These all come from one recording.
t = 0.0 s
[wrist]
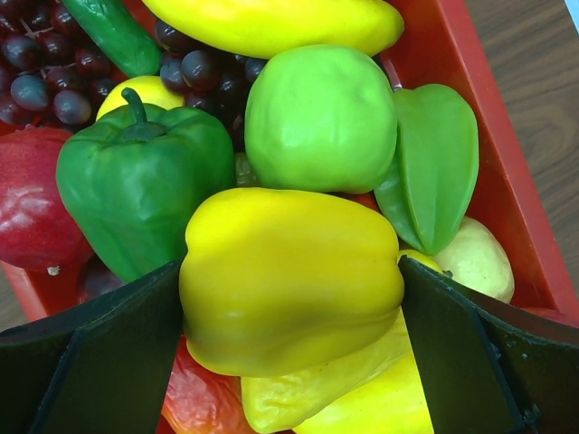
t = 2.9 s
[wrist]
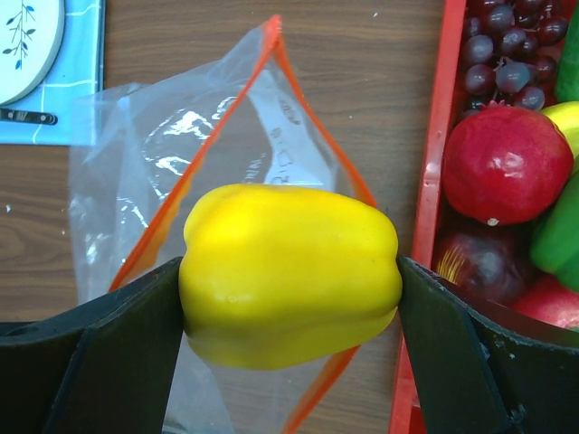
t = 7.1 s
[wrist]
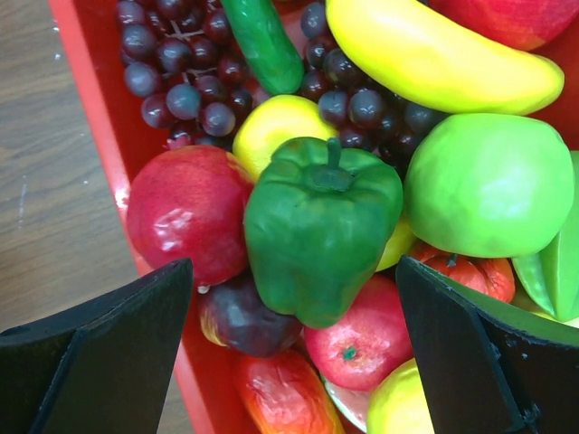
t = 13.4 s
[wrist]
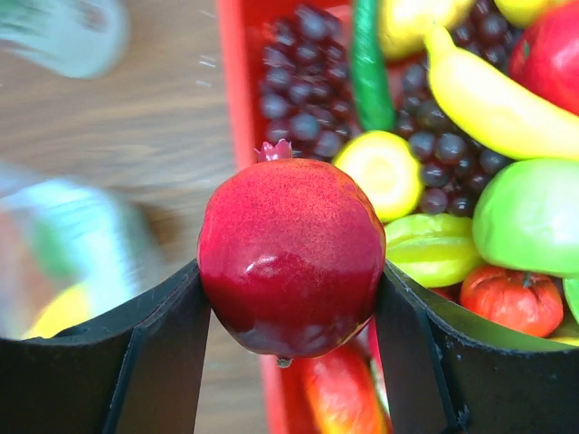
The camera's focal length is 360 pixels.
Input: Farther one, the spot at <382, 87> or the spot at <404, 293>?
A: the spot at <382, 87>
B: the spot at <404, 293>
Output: A
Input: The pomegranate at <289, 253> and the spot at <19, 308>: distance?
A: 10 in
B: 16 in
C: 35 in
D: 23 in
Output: B
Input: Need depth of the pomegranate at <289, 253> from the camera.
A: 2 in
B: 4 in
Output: B
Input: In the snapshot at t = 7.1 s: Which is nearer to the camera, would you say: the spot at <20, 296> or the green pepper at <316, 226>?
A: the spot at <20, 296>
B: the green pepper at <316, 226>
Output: B
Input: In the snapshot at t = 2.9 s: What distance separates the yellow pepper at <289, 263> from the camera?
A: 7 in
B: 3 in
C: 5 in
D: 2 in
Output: C
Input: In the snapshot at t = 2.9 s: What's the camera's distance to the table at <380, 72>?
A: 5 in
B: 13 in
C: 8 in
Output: B
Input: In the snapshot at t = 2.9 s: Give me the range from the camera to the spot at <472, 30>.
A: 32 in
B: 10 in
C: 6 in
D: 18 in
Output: B
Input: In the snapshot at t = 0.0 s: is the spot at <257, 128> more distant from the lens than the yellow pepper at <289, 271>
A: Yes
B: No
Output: A
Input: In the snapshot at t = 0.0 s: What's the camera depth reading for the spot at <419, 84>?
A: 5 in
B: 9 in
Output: B
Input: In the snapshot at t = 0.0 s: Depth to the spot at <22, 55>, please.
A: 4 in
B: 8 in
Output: B
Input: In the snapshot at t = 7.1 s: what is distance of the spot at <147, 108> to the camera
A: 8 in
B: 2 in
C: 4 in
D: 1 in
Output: A
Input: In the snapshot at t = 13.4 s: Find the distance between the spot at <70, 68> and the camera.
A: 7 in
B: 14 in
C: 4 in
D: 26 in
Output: B
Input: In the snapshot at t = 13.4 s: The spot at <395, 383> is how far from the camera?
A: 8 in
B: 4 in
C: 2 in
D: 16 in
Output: B
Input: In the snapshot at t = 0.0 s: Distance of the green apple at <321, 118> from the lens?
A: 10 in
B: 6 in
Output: B
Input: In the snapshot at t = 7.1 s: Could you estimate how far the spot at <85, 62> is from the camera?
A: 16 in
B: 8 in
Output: B
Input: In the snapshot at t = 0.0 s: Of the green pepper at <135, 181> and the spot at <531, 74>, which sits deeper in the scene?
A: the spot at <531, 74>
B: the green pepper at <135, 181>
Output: A
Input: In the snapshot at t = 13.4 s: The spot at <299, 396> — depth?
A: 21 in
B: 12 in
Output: B
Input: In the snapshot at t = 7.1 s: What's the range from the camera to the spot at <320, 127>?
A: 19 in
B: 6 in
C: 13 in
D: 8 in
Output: D
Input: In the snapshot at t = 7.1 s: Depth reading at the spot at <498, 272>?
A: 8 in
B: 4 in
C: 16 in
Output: A
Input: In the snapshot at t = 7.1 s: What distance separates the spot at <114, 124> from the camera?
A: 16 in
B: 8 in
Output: B
